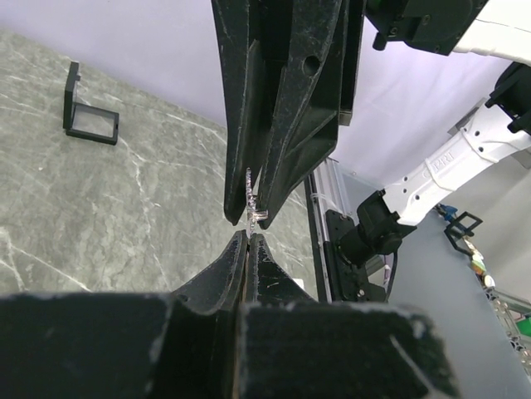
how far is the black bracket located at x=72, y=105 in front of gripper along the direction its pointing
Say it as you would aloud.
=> Twenty-nine centimetres.
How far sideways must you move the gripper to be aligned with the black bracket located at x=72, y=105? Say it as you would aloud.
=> Left: twenty-six centimetres.
